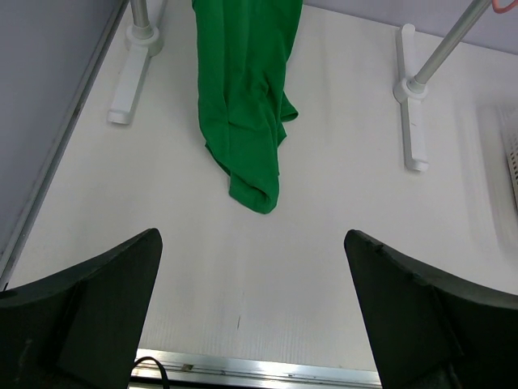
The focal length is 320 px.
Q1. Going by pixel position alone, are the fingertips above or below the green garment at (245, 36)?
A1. below

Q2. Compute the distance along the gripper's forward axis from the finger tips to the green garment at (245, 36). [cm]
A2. 34.6 centimetres

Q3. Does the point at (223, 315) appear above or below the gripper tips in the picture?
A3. below

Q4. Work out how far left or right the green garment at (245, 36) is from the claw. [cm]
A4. 2.0 centimetres to the left

